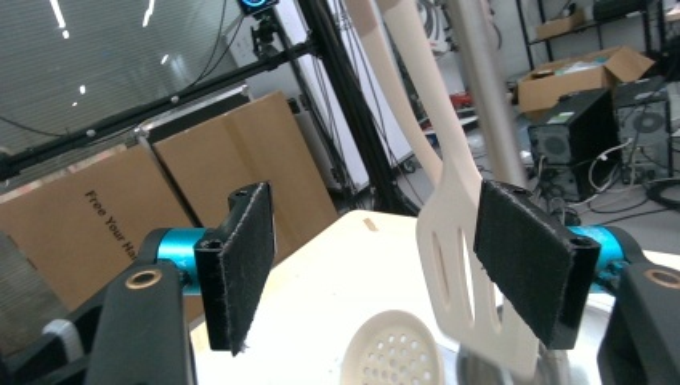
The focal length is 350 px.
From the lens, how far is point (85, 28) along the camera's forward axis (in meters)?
2.175

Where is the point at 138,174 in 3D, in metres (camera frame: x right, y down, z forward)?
(-0.954, -0.087, 1.640)

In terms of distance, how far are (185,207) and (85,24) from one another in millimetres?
1436

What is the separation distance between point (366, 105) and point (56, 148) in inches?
39.53

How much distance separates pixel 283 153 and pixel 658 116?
166.3 cm

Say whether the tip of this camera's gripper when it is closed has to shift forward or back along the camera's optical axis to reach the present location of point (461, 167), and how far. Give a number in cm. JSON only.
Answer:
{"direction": "forward", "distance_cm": 5.0}

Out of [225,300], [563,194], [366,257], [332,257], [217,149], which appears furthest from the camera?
[217,149]

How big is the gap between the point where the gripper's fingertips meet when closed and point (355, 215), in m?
0.567

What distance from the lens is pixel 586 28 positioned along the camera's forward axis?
7.623 ft

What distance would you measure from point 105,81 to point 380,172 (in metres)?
1.980

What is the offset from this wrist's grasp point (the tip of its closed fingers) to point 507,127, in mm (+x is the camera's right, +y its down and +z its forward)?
(83, -44, 79)

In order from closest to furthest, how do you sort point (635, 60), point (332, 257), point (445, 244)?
point (445, 244)
point (332, 257)
point (635, 60)

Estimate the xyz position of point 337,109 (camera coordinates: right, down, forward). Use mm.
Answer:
(-10, -343, 1448)

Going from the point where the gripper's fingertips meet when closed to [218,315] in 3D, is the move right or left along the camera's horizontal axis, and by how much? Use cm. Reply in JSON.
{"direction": "left", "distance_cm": 3.4}

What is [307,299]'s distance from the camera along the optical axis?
466 mm

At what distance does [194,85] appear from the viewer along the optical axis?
43.15 inches

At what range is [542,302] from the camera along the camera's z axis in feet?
0.244

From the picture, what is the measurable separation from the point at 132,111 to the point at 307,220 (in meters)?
1.256

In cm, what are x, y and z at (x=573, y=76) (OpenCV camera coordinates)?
(138.5, -69.0, 204.8)

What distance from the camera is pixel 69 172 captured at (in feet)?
4.972

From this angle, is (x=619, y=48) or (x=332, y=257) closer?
(x=332, y=257)

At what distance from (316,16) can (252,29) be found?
0.245m

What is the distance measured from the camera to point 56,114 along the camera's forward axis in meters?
2.133

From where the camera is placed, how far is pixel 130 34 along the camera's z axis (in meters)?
2.301

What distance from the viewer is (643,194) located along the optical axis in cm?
130.8

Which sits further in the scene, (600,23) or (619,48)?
(600,23)
